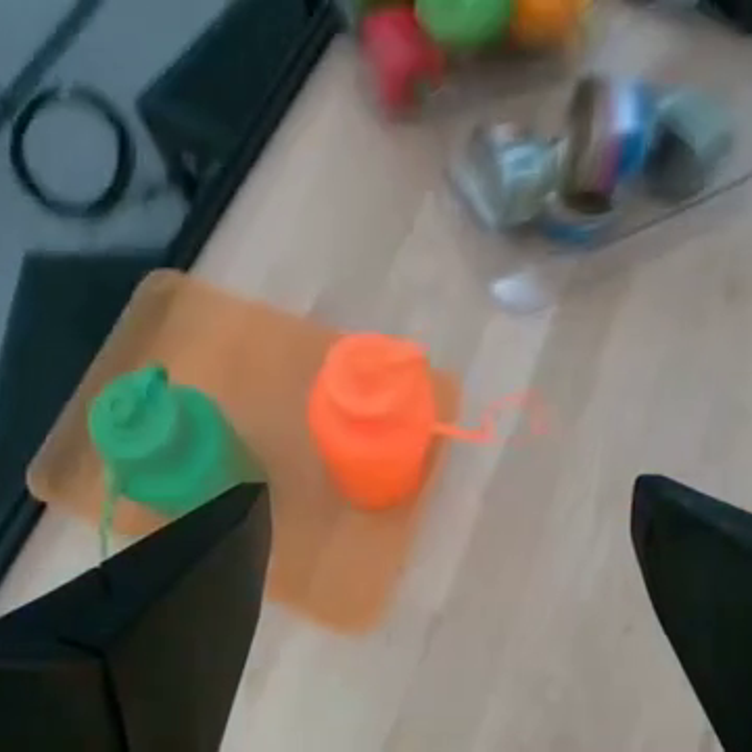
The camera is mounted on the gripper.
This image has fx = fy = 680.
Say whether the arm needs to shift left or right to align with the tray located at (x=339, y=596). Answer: left
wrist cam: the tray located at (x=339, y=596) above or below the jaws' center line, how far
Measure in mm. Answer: down: 244
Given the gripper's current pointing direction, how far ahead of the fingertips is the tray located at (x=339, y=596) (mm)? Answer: 295
